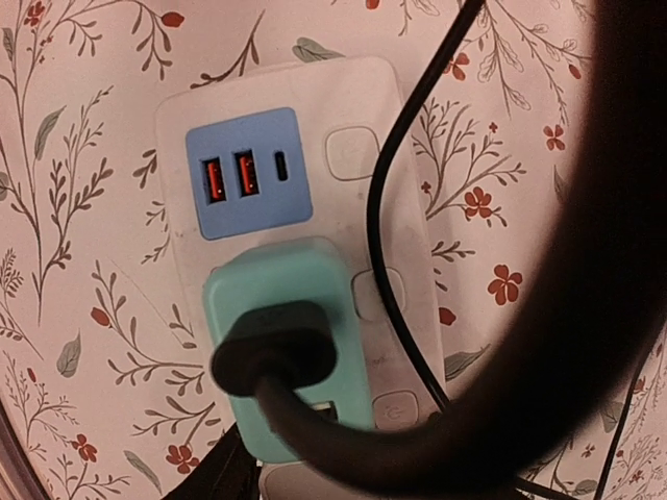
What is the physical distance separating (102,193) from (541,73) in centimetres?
19.7

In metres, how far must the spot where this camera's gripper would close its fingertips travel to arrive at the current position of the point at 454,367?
0.067

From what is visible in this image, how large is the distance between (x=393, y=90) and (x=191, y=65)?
8.4 cm

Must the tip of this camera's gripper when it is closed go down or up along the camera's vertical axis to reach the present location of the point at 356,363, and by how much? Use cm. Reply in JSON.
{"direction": "up", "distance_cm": 2.5}

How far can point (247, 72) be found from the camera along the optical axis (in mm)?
123

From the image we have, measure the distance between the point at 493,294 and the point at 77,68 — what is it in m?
0.211

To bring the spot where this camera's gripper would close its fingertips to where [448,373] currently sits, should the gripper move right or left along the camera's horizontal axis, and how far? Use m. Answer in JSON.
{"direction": "right", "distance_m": 0.047}

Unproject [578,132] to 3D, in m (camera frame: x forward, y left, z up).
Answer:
(0.130, -0.111, 0.052)

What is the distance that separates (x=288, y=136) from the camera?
3.84 inches

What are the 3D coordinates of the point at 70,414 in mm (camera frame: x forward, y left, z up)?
(137, 139, -87)

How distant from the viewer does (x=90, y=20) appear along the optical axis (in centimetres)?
11.6

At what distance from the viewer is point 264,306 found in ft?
0.254

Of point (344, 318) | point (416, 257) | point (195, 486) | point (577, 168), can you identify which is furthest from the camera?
point (577, 168)

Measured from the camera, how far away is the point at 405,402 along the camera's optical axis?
11.3 centimetres

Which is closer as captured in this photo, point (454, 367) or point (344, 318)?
point (344, 318)

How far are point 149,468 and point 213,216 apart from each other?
142 millimetres

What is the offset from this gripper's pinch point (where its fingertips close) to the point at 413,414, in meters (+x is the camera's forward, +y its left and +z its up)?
(0.020, -0.026, -0.006)

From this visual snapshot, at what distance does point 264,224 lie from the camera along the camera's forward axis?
0.100 meters

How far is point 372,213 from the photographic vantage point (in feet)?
0.330

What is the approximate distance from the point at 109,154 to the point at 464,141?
0.145m

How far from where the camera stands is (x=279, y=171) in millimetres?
100

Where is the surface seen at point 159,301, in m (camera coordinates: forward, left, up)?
(0.132, 0.071, -0.022)

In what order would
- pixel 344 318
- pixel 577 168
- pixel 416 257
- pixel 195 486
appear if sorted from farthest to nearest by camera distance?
pixel 577 168
pixel 416 257
pixel 344 318
pixel 195 486

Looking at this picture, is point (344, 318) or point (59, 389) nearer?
point (344, 318)

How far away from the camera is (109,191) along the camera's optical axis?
0.126m

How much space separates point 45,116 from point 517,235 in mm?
220

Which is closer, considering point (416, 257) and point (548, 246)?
point (416, 257)
